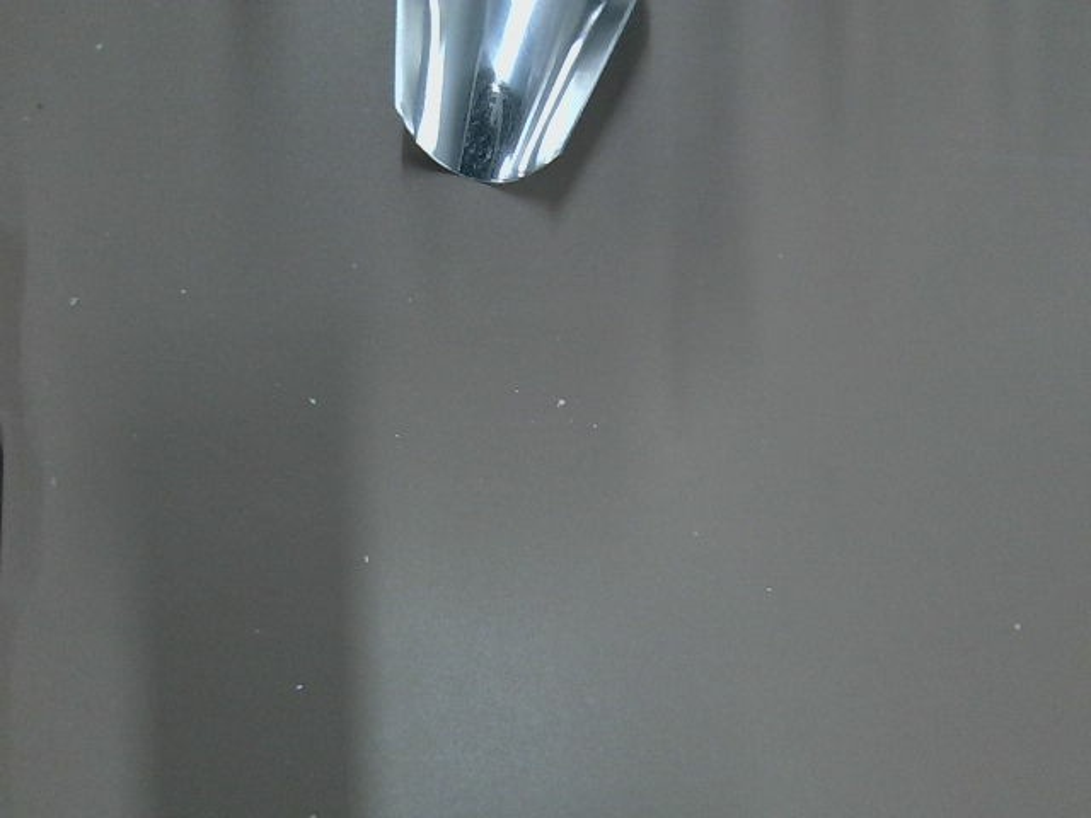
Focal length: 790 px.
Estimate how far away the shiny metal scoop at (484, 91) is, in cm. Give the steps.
Physical size ~ 7.7 cm
Edges: (396, 91), (592, 91)
Apparent size = 592 - 396 = 196 px
Depth = focal length * physical size / apparent size = 790 * 7.7 / 196 = 31.0 cm
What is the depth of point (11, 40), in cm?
31.4
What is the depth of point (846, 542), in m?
0.342
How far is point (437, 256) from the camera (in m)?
0.328
